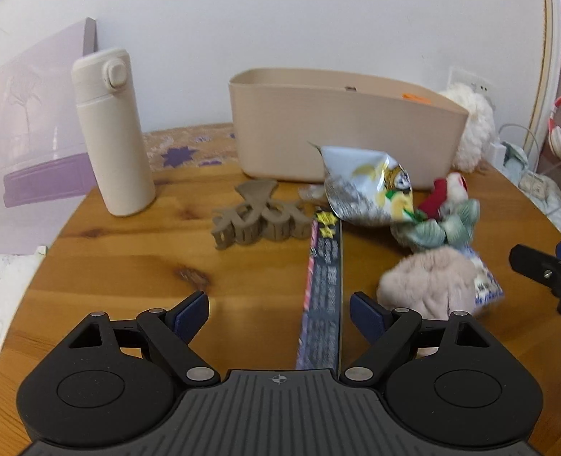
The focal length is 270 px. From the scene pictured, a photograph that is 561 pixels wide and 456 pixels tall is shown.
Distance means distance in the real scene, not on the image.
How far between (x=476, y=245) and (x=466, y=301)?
14.6 cm

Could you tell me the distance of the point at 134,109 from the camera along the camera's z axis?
0.691 feet

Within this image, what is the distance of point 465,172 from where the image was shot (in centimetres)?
36.6

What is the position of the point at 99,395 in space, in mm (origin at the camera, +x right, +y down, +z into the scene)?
(-43, 39, 43)

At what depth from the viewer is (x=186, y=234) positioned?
0.240m

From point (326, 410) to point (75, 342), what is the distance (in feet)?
0.268

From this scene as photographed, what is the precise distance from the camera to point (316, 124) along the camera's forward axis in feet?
0.821

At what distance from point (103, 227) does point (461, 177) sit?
1.315ft

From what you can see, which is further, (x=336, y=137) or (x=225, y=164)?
(x=225, y=164)

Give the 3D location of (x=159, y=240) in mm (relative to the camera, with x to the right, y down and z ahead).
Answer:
(-112, 12, 232)

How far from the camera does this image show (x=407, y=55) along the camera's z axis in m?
0.432

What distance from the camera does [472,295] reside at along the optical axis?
0.131 meters

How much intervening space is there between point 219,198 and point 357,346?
0.669 ft

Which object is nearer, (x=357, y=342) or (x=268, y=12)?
(x=357, y=342)

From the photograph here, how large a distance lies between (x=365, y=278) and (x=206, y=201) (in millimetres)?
180

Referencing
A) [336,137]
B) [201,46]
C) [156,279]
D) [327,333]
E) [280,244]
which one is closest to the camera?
[327,333]

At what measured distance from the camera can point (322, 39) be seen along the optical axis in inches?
16.37

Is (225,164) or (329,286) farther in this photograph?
(225,164)

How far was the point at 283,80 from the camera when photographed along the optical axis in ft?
1.270

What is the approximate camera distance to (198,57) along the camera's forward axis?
41.9 centimetres

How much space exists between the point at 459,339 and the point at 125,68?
0.938 feet

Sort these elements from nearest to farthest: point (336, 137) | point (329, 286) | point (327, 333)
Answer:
point (327, 333)
point (329, 286)
point (336, 137)

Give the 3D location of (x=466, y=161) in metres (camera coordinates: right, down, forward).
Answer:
(0.300, -0.109, 0.349)
